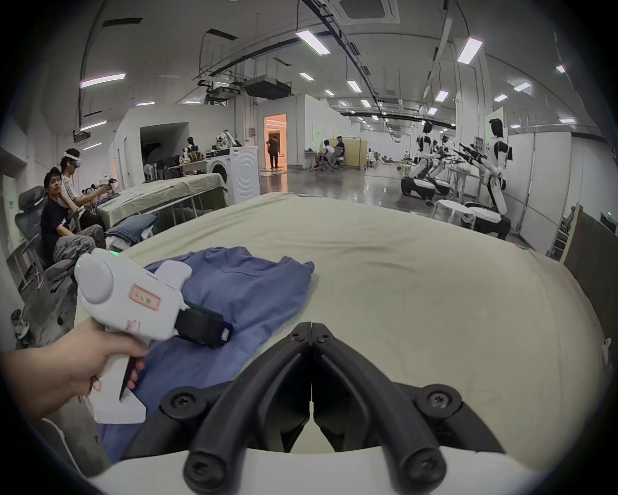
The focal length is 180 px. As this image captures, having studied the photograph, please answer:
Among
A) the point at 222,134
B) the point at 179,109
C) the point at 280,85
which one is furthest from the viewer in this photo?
the point at 280,85

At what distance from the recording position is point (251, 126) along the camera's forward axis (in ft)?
21.063

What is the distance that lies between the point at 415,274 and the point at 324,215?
0.433m

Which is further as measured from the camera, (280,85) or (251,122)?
(251,122)

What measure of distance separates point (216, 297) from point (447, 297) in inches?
18.01

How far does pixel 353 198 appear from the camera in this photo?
3105 millimetres

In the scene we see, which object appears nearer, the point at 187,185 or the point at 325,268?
the point at 325,268

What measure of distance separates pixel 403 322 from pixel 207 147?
7777mm

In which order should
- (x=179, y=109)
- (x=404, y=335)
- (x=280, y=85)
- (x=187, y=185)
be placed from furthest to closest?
(x=280, y=85) → (x=179, y=109) → (x=187, y=185) → (x=404, y=335)

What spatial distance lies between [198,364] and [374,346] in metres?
0.257

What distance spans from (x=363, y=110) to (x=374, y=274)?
8.567 meters

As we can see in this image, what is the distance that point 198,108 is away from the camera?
4740 millimetres

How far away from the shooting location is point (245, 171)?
243.4cm

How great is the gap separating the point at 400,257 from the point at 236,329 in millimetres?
419

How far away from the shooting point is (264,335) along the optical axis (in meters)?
0.249

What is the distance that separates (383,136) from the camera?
6.312 meters

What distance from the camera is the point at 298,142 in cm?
651.7

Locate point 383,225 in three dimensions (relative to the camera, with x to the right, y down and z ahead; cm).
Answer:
(27.7, -8.2, 65.3)

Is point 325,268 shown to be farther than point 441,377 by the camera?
Yes

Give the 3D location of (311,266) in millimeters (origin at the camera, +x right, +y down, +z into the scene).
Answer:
(5, 39, 389)

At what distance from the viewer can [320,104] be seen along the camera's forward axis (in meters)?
6.316

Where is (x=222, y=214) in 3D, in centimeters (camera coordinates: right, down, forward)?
(-38.2, -14.6, 75.8)

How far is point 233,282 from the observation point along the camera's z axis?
13.04 inches
